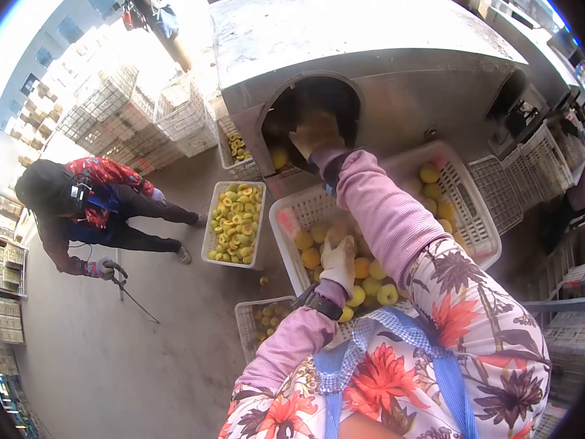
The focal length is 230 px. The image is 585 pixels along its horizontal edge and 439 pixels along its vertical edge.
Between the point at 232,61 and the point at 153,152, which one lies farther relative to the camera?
the point at 153,152

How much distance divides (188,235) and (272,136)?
143.0 cm

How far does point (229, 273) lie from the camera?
4.818 feet

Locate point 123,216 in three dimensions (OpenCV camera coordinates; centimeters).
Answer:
(-92.0, -1.9, 97.3)

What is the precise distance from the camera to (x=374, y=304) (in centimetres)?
57.0

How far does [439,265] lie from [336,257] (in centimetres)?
20.5

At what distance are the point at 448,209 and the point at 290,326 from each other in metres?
0.54

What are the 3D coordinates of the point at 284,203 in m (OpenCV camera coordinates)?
(-0.019, -0.035, 0.499)

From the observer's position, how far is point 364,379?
192 mm

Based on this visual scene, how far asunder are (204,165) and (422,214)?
1932 millimetres

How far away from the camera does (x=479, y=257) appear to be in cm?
46.2

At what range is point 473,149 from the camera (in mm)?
715

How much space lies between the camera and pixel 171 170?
192.8 centimetres

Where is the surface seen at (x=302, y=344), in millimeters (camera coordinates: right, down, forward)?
(18, 189, 303)

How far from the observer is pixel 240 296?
141.3 cm

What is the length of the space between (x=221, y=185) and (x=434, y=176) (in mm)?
1237

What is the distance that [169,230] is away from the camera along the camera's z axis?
167.9cm

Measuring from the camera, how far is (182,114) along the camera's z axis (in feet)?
4.65

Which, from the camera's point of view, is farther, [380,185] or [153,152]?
[153,152]

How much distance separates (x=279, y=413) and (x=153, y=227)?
1.95 m
